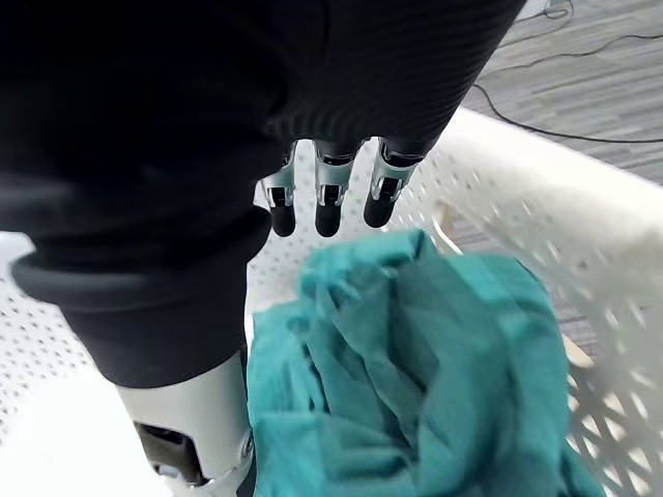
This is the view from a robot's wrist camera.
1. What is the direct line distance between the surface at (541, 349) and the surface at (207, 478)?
14.4 centimeters.
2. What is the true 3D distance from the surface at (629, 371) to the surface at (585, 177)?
7.8 centimeters.
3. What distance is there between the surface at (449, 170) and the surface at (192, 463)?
17.0 centimeters.
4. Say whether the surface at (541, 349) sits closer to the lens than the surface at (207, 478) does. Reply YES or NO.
NO.
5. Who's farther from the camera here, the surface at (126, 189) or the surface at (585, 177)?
The surface at (585, 177).
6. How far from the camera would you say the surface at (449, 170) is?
17.1 centimeters.
